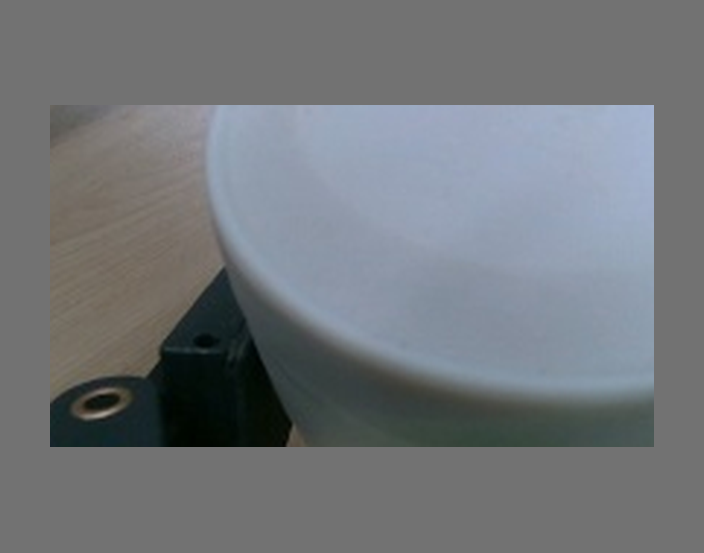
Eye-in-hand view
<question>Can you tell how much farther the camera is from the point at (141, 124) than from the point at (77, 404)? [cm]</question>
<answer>25.0 cm</answer>
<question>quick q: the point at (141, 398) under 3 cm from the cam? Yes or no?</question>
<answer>no</answer>
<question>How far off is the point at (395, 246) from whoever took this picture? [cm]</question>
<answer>5.5 cm</answer>
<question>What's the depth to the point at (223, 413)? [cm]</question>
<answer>7.3 cm</answer>
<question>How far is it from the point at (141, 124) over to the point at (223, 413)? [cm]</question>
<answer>27.8 cm</answer>
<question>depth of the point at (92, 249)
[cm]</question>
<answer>26.9 cm</answer>
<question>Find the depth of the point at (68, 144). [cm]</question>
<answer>31.4 cm</answer>
